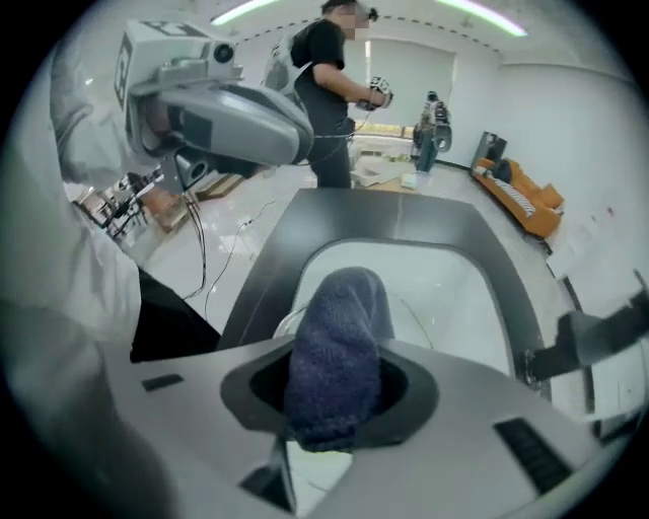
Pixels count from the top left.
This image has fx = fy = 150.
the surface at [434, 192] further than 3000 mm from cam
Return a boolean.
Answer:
false
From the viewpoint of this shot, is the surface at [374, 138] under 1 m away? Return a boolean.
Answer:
false
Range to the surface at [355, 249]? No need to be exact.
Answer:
26 cm
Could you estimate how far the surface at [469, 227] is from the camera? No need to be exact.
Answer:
27 cm
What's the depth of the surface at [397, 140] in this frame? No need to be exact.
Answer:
256 cm
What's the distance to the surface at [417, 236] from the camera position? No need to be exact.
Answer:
26 cm
